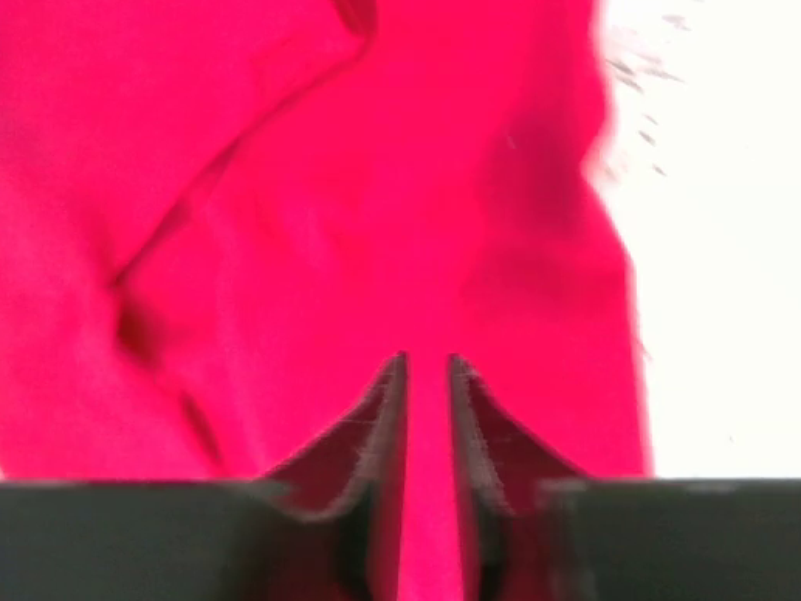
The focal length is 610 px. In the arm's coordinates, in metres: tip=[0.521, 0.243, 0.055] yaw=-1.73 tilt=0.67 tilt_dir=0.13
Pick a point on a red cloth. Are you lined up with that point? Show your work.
Red cloth: at (261, 154)
Going straight down, the gripper lands at: (454, 329)
Gap right in the picture: about -0.058 m
Gap up in the picture: about 0.051 m
Picture right, in the arm's axes = (cos(yaw), sin(yaw)) = (cos(-1.73), sin(-1.73)) = (-0.159, -0.987)
Picture up, in the arm's axes = (-sin(yaw), cos(yaw)) = (0.987, -0.159)
Move = gap right * picture right + gap up * picture up = -0.058 * (-0.159, -0.987) + 0.051 * (0.987, -0.159) = (0.060, 0.049) m
New position = tip + move = (0.521, 0.243) + (0.060, 0.049) = (0.581, 0.292) m
Distance to move = sqrt(0.060^2 + 0.049^2) = 0.077 m
Lined up (within 0.02 m)? 0.077 >= 0.02, so no
